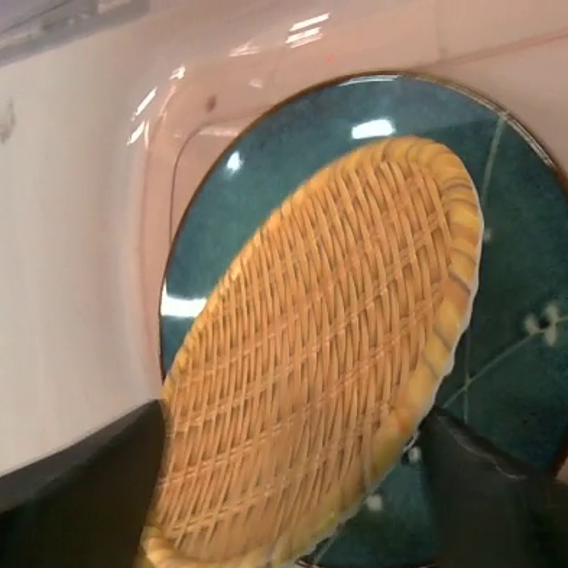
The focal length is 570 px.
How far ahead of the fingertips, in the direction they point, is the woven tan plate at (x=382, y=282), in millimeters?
48 millimeters

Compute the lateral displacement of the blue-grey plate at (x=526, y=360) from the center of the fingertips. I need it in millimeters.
78 millimeters right

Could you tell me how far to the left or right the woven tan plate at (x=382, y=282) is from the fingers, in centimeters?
3 centimeters right

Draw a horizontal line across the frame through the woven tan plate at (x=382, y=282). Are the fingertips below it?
yes

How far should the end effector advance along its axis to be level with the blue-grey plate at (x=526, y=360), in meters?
0.04 meters

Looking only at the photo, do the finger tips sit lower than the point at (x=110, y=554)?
no

